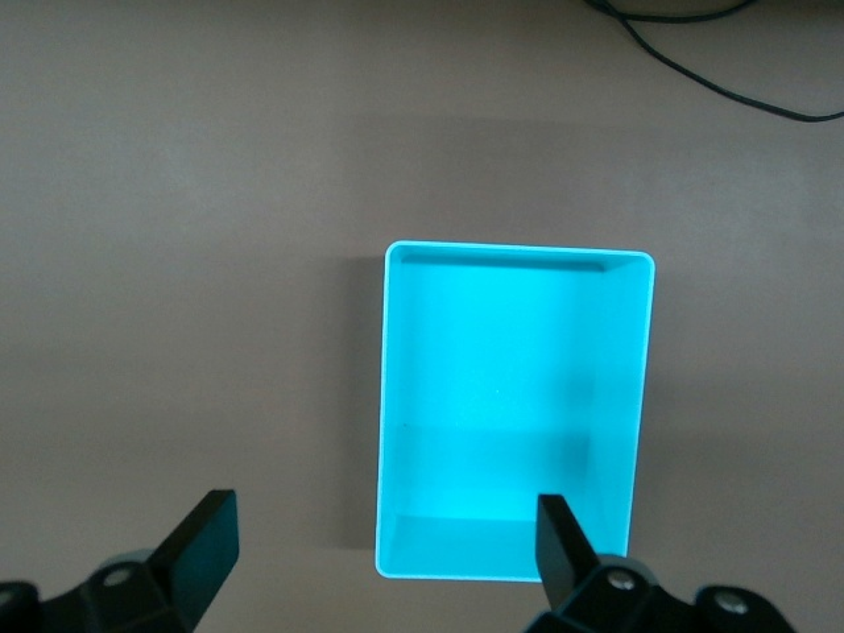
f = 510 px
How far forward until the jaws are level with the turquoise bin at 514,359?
0.400m.

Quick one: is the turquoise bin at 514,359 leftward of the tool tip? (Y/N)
N.

